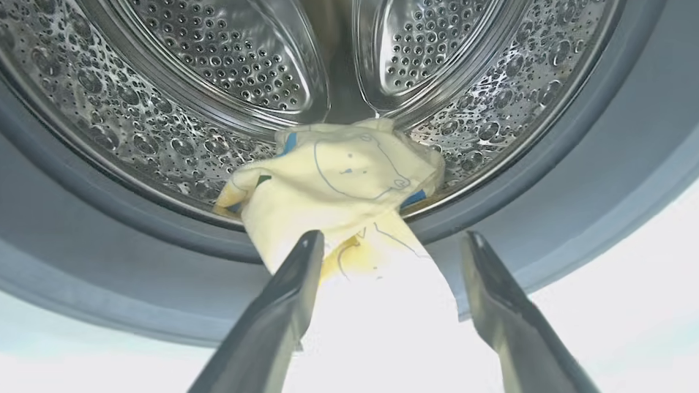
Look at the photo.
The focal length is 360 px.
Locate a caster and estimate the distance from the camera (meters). I can't tell, because I don't see any caster.
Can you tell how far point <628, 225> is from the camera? 0.157 meters
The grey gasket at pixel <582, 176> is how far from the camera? 0.179 meters
